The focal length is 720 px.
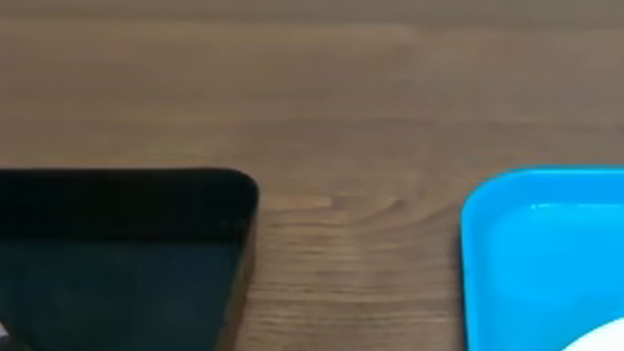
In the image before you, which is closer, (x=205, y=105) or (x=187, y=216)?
(x=187, y=216)

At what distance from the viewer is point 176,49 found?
596 mm

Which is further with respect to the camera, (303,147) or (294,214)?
(303,147)

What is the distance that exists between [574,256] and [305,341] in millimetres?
136

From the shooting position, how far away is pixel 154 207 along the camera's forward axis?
1.235 feet

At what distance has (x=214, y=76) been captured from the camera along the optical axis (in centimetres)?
54.8

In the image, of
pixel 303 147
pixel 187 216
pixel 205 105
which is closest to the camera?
pixel 187 216

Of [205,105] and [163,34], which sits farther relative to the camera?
[163,34]

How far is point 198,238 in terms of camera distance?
1.252 feet

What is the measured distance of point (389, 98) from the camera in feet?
1.64

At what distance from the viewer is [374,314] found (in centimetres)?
33.4

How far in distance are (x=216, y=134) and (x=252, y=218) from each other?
0.15 m

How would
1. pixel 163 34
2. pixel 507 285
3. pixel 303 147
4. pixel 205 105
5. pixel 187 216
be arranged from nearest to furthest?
pixel 507 285
pixel 187 216
pixel 303 147
pixel 205 105
pixel 163 34

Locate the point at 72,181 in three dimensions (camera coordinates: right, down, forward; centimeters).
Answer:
(-11.8, 0.2, 37.5)

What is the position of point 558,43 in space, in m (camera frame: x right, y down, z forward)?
(0.195, -0.104, 0.548)

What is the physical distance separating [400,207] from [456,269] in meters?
0.06

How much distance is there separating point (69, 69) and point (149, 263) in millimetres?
263

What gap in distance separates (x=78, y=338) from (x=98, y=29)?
37.5cm

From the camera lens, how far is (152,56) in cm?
58.7

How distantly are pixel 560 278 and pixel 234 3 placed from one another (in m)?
0.41

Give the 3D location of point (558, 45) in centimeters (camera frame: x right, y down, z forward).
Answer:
(19.4, -10.2, 54.4)

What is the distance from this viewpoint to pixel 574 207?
37.5 cm

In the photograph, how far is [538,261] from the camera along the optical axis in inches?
13.64
